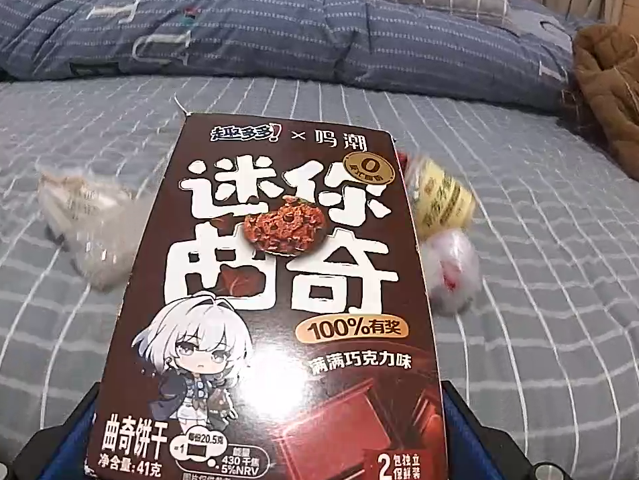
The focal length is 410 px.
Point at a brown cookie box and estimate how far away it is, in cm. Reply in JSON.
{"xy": [279, 311], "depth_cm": 11.4}
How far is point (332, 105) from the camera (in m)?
0.746
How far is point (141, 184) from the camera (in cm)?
44.2
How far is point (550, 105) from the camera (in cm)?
84.3
